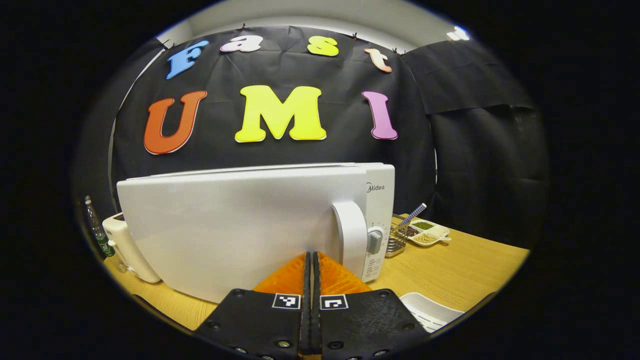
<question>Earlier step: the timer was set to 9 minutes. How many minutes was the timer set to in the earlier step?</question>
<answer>The timer was set to 9 minutes.</answer>
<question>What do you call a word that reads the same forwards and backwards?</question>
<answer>A palindrome</answer>
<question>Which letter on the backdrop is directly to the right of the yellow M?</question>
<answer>The purple letter I</answer>
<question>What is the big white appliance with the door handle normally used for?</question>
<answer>It is normally used for heating food.</answer>
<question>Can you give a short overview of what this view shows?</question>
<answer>A wide fisheye view shows a two-jawed gripper facing a white appliance on a wooden table. Behind it hangs dark fabric decorated with big colourful letters, and a few smaller items sit on either side of the appliance.</answer>
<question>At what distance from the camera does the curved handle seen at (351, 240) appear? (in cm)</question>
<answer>12.3</answer>
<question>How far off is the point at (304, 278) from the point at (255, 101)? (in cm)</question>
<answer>65.4</answer>
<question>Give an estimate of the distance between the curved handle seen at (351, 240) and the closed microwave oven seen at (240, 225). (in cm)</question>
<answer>9.6</answer>
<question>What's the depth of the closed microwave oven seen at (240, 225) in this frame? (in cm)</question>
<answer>12.3</answer>
